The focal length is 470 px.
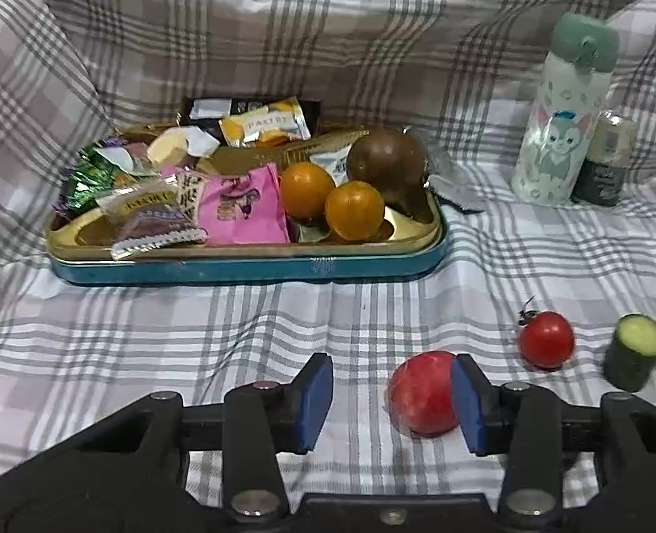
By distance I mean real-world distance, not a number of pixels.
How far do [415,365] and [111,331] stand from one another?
7.62 inches

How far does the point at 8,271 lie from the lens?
0.297 metres

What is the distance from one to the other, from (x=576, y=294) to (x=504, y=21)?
0.264 m

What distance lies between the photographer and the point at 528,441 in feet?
0.245

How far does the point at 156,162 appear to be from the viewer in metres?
0.363

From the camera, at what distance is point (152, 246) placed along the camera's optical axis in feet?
0.941

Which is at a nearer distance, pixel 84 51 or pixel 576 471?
pixel 576 471

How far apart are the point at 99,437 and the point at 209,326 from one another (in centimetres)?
21.3

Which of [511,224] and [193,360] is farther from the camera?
[511,224]

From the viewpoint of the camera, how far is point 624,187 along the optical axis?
446 millimetres

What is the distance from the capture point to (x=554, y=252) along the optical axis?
0.351 meters

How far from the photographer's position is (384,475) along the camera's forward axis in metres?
0.213

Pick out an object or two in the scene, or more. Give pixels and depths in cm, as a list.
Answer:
- small red cherry tomato [547, 338]: 25.1 cm
- cut green cucumber stub [638, 345]: 23.1 cm
- round red fruit [421, 394]: 21.8 cm

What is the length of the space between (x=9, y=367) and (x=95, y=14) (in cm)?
33.3

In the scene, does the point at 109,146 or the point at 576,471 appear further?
the point at 109,146

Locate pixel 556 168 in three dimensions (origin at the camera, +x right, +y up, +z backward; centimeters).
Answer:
(21.3, 9.3, -39.6)

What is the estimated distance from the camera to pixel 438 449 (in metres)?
0.223

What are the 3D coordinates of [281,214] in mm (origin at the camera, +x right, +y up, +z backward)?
(-33, 36, -325)
